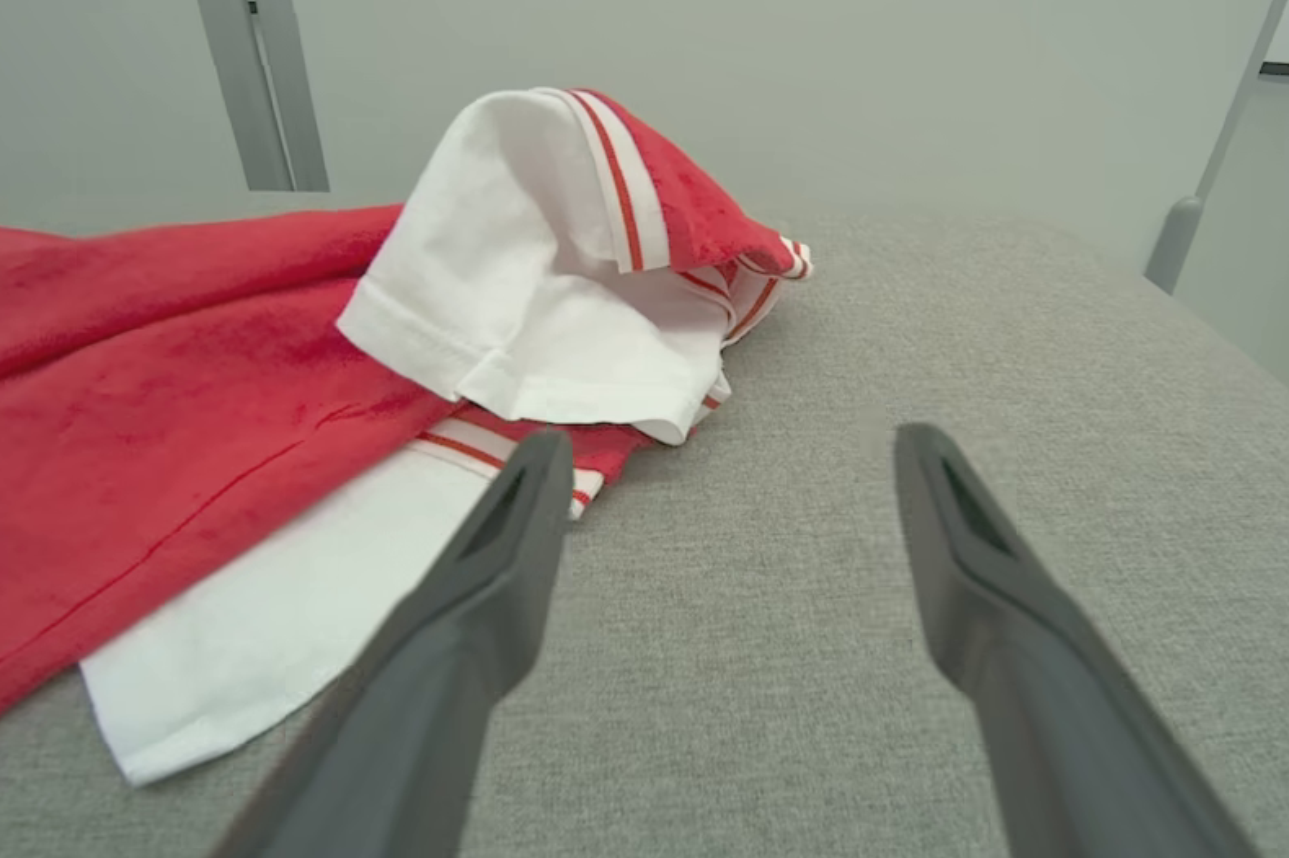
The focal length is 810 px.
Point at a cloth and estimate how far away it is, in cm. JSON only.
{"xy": [568, 279], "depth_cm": 27.2}
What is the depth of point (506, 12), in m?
0.712
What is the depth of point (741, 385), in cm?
30.9
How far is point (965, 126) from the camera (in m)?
0.846
